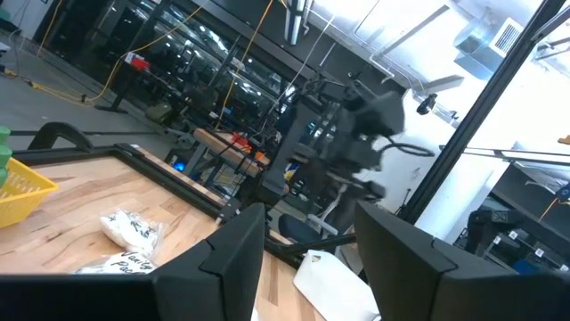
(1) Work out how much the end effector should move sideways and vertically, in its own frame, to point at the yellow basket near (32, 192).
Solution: Left: 31.2 centimetres, down: 9.2 centimetres.
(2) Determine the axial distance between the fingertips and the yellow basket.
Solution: 20.9 centimetres.
